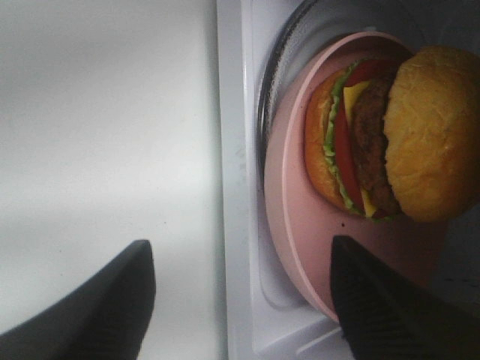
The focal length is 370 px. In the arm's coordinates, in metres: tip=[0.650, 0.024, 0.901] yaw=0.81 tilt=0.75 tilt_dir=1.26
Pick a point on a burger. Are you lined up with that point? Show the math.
Burger: pixel (392, 124)
Going straight down, the gripper lands at: (89, 219)
Error right in the picture ≈ 0.111 m
Error up in the picture ≈ 0.056 m
Picture right, in the arm's axes = (cos(yaw), sin(yaw)) = (cos(0.81), sin(0.81)) = (0.689, 0.724)
Picture up, in the arm's axes = (-sin(yaw), cos(yaw)) = (-0.724, 0.689)
Move = error right * picture right + error up * picture up = 0.111 * (0.689, 0.724) + 0.056 * (-0.724, 0.689) = (0.036, 0.119) m
Target = tip + move = (0.650, 0.024) + (0.036, 0.119) = (0.686, 0.143) m
Length of the move = sqrt(0.036^2 + 0.119^2) = 0.124 m
Lined up (within 0.02 m)? 0.124 >= 0.02, so no
